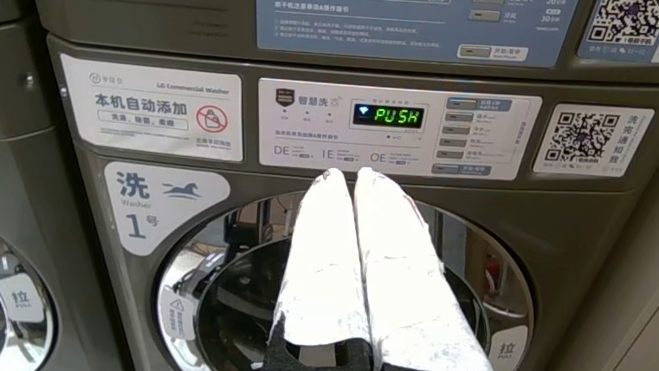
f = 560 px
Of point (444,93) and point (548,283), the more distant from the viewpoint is point (548,283).
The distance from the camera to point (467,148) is 60.1 cm.
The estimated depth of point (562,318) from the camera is 80.0 cm.
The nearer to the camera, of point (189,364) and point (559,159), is point (559,159).
